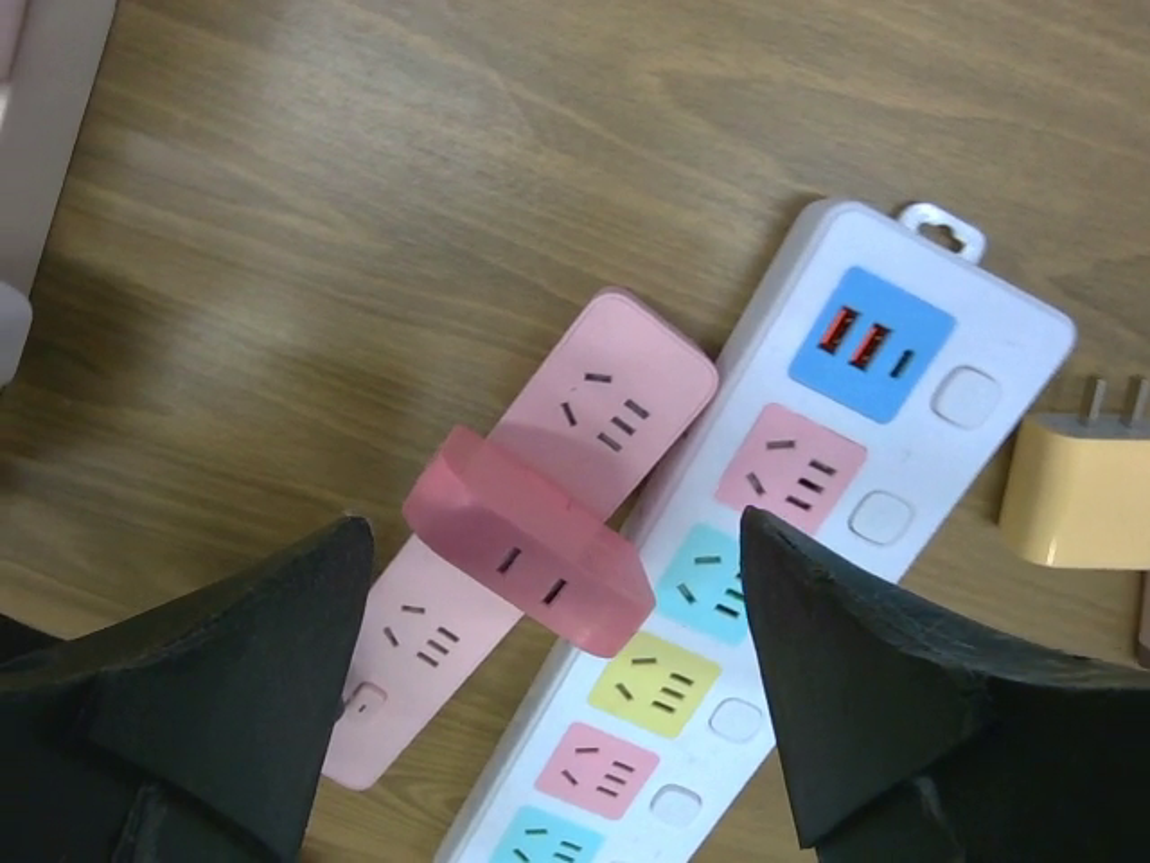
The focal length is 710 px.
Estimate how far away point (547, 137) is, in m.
0.206
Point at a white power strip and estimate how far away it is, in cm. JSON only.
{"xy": [845, 486], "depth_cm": 20.4}
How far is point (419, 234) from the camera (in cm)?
21.7
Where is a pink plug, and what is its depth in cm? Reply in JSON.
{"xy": [525, 561], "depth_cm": 15.8}
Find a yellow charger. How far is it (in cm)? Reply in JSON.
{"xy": [1073, 486], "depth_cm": 20.3}
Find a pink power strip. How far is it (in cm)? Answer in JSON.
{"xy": [613, 405], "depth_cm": 20.2}
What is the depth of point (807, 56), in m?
0.194
